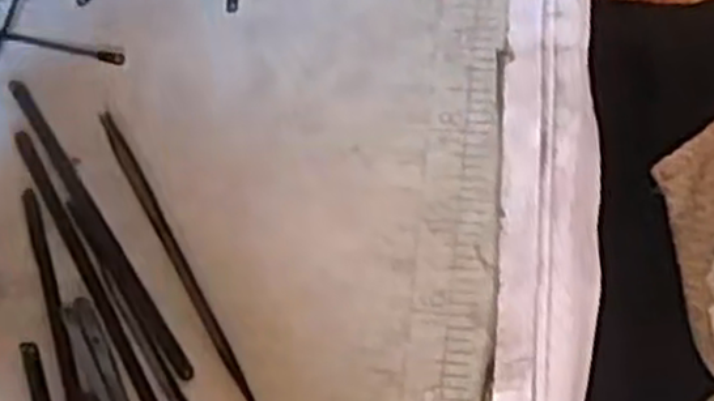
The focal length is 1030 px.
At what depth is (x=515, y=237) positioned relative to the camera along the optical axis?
0.267 m

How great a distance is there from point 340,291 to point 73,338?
0.071 m

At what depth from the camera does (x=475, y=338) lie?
0.863 feet

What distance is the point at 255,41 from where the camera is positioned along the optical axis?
295mm

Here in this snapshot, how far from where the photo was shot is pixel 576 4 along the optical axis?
29.0cm

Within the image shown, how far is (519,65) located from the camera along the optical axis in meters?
0.285

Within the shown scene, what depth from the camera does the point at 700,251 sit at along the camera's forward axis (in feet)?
1.190

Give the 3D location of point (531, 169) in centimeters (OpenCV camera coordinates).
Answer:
(4.5, -0.8, 27.3)

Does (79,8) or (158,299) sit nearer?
(158,299)

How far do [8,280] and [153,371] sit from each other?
49 mm

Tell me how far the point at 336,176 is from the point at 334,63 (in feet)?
0.111

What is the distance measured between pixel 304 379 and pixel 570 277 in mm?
73

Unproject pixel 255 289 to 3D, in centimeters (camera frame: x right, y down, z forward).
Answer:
(-2.7, 2.3, 26.9)

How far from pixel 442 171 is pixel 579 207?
1.46 inches

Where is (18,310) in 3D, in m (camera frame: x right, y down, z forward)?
(-0.090, 0.029, 0.271)

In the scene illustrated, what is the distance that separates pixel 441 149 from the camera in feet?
0.921

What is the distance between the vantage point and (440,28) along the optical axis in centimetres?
29.1

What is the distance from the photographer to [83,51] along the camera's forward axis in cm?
29.5

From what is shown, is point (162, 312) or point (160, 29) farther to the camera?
point (160, 29)

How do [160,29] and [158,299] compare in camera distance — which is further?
[160,29]
